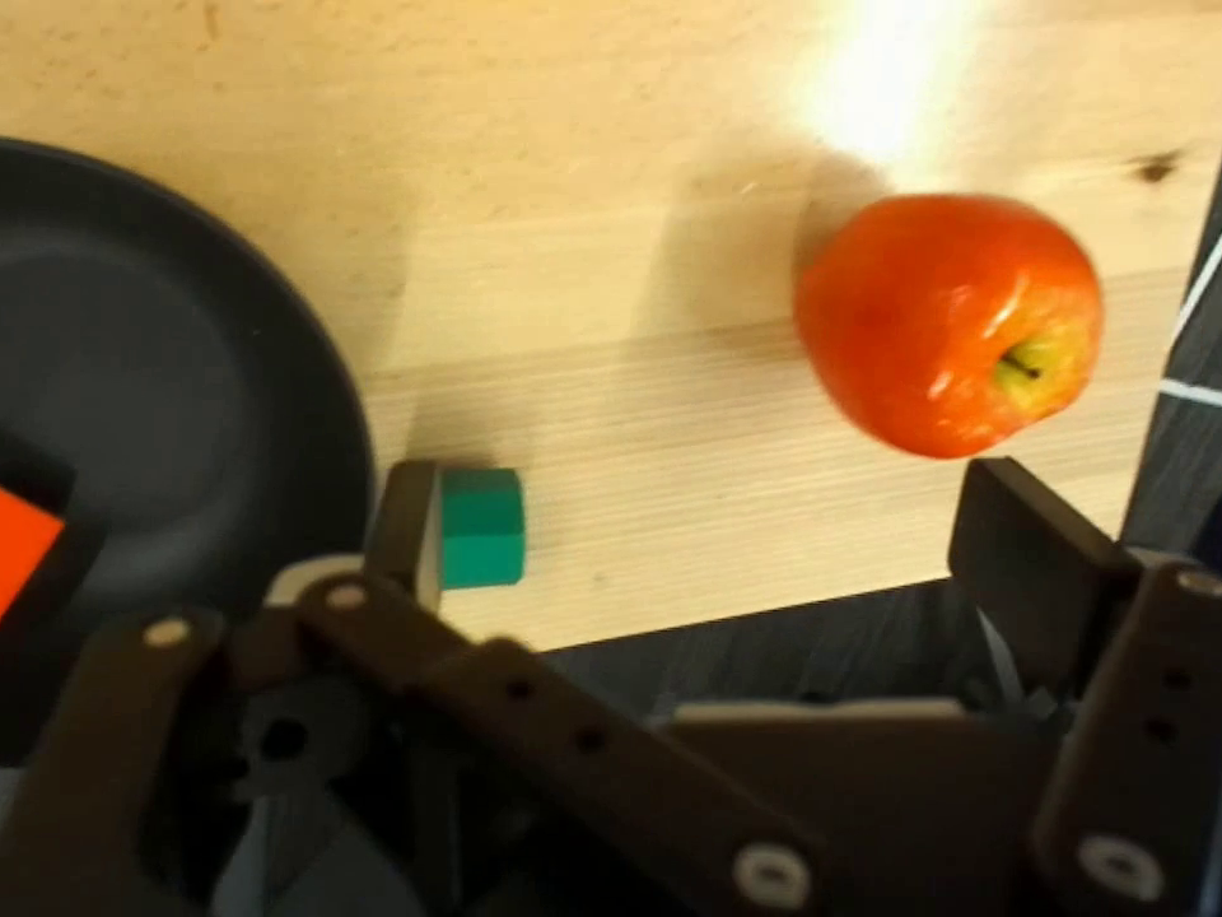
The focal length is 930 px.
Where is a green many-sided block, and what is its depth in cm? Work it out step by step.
Position in the image: (483, 504)
Edge pixels: (483, 469), (483, 586)
Size in pixels = 586 − 469 = 117 px
Physical size ≈ 3.9 cm
Distance = focal length × physical size ÷ size in pixels = 930 × 3.9 ÷ 117 = 31.0 cm
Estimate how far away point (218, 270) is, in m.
0.26
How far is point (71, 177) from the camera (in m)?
0.23
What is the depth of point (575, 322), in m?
0.31
